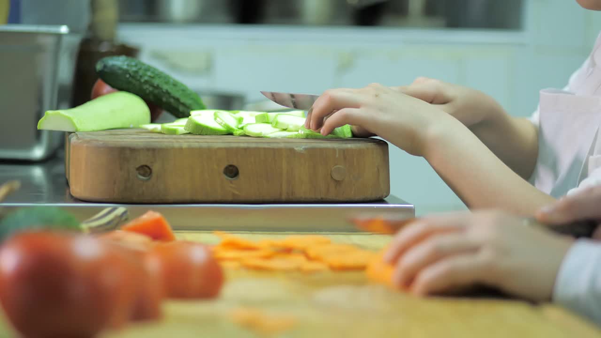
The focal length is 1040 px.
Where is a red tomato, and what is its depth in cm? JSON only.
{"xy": [186, 269], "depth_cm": 73.6}
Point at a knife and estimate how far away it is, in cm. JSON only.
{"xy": [292, 99], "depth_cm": 114.1}
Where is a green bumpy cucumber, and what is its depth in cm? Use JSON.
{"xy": [149, 84], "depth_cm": 139.9}
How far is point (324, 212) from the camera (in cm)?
100.9
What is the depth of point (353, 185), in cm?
102.5
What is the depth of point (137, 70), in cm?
139.2
